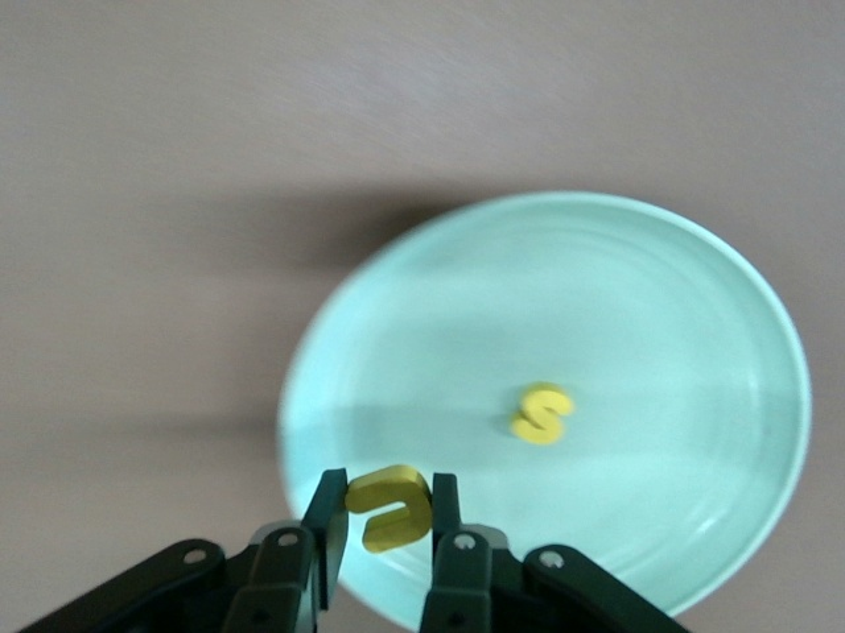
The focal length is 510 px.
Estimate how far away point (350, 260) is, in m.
0.20
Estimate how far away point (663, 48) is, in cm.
17.5
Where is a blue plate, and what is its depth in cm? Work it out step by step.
Pixel: (605, 297)
Edges: (316, 317), (805, 447)
Size in the image = √((805 - 316)² + (447 - 317)²) = 506 px
Actual size ≈ 18.8 cm
Depth = focal length × actual size / size in the image = 510 × 18.8 / 506 = 18.9 cm
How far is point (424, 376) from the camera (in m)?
0.20
